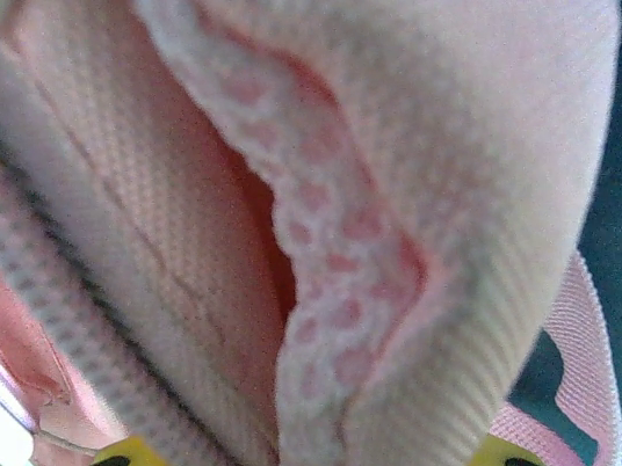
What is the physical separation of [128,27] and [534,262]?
5.5cm

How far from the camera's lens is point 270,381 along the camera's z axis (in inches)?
2.62

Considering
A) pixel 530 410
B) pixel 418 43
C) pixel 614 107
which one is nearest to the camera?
pixel 418 43

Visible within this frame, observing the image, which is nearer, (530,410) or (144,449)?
(144,449)

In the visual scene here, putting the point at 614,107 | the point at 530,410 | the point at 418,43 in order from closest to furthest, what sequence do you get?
the point at 418,43, the point at 614,107, the point at 530,410

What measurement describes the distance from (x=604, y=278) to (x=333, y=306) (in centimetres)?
6.2

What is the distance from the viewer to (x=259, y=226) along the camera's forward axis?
0.217ft

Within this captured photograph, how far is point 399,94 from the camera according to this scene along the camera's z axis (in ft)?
0.17

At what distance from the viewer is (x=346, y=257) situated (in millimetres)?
59

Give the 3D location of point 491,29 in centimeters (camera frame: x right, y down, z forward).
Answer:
(2.0, -2.3, 5.1)

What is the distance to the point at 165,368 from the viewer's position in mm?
60

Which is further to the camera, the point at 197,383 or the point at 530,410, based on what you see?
the point at 530,410

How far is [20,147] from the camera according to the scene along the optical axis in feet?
0.17

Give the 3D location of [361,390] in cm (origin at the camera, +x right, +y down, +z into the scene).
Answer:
(0.6, 1.9, 5.5)

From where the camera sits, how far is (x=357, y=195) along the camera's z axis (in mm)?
58

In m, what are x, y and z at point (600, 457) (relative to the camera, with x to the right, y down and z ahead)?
(0.066, 0.051, 0.102)

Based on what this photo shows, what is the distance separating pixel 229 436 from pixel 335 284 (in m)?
0.03

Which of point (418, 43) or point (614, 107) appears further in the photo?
point (614, 107)

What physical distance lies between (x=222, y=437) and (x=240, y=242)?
0.03 metres

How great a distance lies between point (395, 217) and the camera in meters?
0.06

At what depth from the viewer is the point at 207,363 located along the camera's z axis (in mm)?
62
